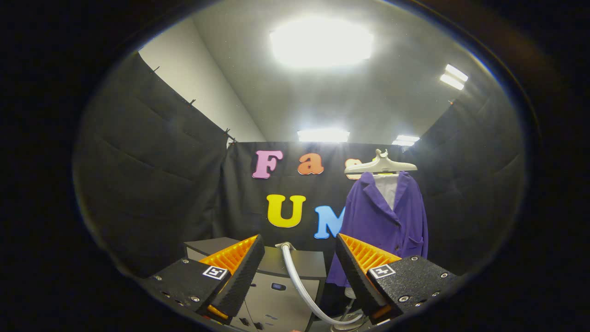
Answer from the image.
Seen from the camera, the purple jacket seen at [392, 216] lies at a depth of 50.6 centimetres.
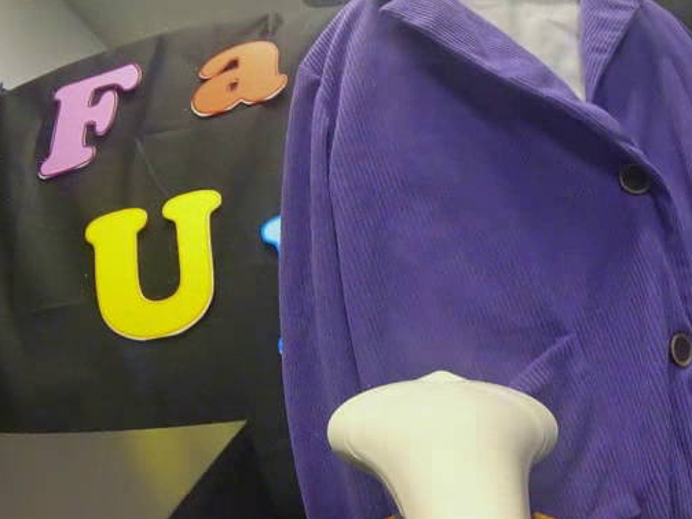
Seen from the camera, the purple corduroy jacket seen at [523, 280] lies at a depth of 24.3 centimetres.
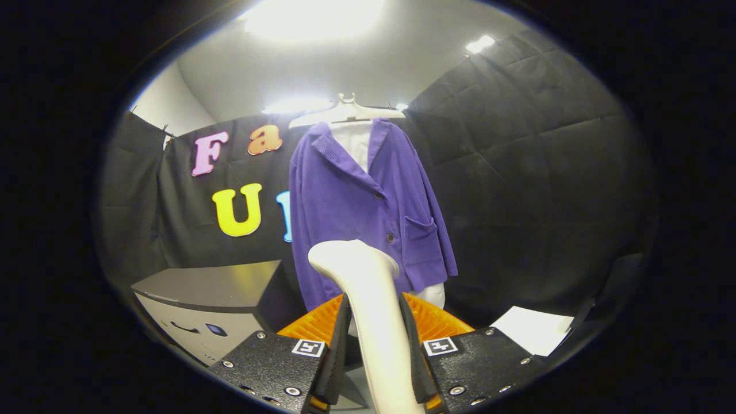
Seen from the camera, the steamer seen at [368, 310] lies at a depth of 11.2 centimetres.
